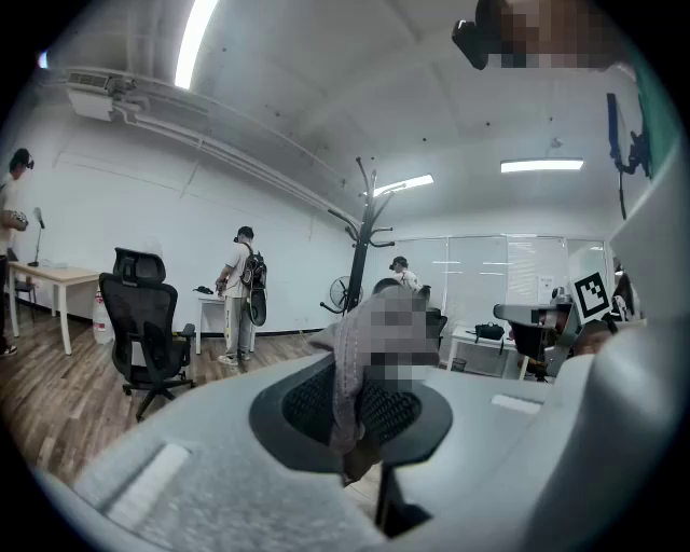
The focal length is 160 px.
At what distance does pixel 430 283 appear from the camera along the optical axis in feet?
10.041

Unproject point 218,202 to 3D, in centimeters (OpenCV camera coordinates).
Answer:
(-209.1, -117.4, 214.9)

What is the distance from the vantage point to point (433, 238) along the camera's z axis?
315.8 cm

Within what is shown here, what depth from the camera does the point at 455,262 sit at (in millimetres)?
2819

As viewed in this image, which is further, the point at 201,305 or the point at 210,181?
the point at 210,181

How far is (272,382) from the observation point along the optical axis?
65mm

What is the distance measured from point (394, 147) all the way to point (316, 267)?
117.23 inches

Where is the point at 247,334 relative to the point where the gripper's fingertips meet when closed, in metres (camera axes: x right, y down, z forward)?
(-1.299, 0.757, 1.769)

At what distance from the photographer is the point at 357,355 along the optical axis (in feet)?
0.308

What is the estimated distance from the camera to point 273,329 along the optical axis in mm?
2961

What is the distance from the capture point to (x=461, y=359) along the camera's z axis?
2.279 metres

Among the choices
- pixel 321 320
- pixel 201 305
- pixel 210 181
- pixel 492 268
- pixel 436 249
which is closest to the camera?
pixel 201 305

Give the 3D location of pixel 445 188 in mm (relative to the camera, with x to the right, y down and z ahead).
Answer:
(2186, -1863, 2982)

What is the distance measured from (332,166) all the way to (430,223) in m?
2.591

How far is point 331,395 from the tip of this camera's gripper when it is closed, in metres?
0.036

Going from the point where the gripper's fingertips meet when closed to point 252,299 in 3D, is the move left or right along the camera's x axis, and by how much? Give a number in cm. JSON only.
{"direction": "left", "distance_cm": 107.4}

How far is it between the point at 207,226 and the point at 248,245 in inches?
43.43

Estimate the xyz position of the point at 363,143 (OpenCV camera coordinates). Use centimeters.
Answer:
(35.3, -249.6, 263.5)

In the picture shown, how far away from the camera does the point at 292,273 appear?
3240mm

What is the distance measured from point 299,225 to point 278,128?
2.009m

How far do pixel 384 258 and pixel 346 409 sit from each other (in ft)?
12.905

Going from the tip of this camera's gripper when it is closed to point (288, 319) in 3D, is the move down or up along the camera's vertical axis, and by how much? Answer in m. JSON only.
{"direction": "down", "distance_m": 0.909}

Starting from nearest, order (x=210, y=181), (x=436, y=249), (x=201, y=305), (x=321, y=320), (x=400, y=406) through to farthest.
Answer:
(x=400, y=406)
(x=201, y=305)
(x=210, y=181)
(x=436, y=249)
(x=321, y=320)

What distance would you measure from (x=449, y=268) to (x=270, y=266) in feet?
11.301

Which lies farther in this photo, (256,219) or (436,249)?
(436,249)

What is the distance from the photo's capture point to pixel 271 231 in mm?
2873

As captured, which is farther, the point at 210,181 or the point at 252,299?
the point at 210,181
